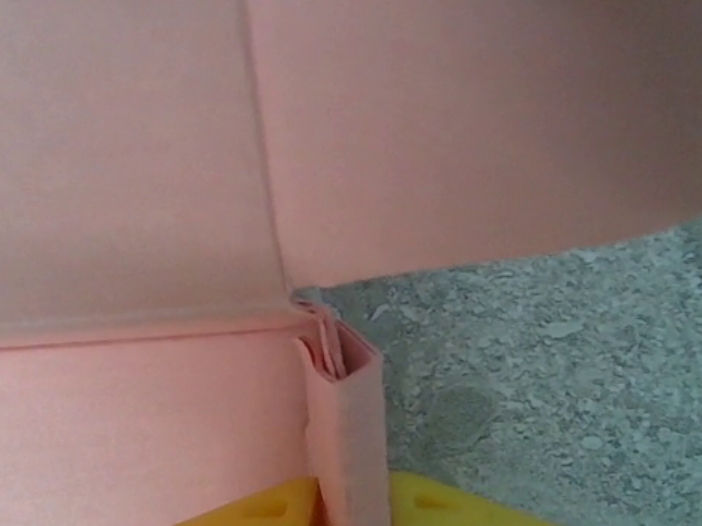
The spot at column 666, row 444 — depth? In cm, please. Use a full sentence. The spot at column 666, row 444 has a depth from the camera of 10.0 cm.
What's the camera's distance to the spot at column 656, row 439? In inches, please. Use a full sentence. Along the camera's viewing axis, the spot at column 656, row 439 is 3.9 in out.
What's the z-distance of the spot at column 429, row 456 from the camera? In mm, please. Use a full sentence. The distance between the lens and the spot at column 429, row 456 is 101 mm.
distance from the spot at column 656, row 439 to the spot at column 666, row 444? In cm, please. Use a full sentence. The distance from the spot at column 656, row 439 to the spot at column 666, row 444 is 0.2 cm.
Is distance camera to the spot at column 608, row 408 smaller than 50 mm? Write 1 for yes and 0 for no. 0
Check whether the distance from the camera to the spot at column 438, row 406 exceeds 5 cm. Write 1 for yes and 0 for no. 1
